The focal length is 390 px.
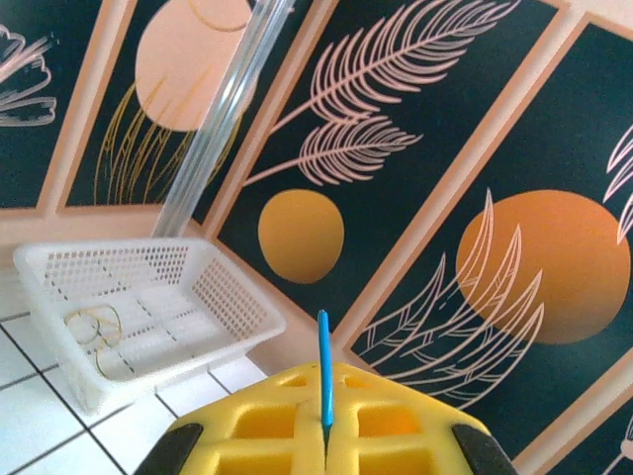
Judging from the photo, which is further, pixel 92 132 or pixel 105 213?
pixel 105 213

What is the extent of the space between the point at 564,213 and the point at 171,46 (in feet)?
2.06

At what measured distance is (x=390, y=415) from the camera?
72mm

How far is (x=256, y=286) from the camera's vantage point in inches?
28.66

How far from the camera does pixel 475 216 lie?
60.2 cm

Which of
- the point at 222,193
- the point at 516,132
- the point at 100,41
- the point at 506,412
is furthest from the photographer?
the point at 222,193

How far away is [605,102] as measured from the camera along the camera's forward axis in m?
0.52

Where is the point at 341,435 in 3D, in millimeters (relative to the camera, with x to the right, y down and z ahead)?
(4, 31, 62)

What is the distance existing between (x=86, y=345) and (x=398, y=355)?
48.9cm

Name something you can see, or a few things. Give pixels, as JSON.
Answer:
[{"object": "thin blue wire", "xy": [323, 361]}]

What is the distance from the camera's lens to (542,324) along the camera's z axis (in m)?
0.58

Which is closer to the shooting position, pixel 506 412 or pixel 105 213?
pixel 506 412

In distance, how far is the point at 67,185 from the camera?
1.952ft

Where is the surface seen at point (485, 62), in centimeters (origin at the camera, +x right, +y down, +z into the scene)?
(25.1, -26.0, 57.1)

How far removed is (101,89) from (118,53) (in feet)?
0.18

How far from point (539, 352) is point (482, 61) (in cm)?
44.3

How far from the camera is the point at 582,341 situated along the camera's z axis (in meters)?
0.56

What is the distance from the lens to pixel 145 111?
0.62 m
